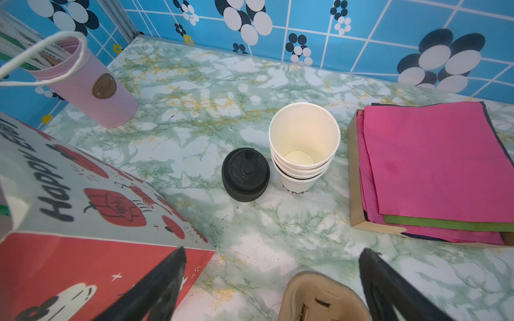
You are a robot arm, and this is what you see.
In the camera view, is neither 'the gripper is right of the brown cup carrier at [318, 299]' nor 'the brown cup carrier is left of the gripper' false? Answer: no
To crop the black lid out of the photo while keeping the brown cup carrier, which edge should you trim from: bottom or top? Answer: top
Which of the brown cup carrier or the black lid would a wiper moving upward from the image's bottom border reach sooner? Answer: the brown cup carrier
